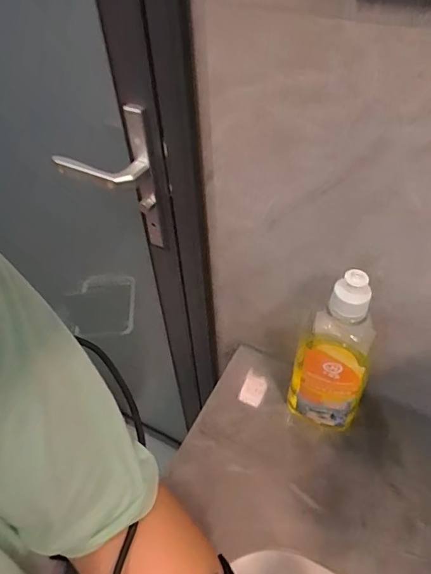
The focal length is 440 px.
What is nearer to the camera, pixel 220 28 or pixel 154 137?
pixel 220 28

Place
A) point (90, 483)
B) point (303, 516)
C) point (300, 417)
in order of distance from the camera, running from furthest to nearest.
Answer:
point (300, 417), point (303, 516), point (90, 483)

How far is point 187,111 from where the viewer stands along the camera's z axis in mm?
458

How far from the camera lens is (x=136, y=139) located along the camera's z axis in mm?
505

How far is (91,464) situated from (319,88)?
0.913 ft

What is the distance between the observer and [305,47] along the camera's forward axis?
0.279 meters

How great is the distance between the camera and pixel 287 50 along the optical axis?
11.28 inches

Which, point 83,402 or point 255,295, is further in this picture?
point 255,295

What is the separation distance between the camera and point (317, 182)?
343mm

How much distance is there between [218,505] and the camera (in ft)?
1.457

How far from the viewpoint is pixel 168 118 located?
0.477 m

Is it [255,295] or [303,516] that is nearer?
[303,516]

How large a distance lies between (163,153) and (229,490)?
1.238ft

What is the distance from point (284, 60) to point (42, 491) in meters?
0.304

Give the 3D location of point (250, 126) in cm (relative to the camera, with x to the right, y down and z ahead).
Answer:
(2.7, -12.4, 34.2)

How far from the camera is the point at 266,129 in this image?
0.336 meters

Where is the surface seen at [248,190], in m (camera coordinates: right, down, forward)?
(0.028, -0.083, 0.382)

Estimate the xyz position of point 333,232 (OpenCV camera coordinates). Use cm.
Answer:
(10.1, -4.7, 38.1)

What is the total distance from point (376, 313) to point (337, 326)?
0.225ft

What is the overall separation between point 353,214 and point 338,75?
112 mm

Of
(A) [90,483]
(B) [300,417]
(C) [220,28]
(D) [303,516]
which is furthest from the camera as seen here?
(B) [300,417]

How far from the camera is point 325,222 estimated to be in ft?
1.232

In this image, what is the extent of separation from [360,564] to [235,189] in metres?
0.361
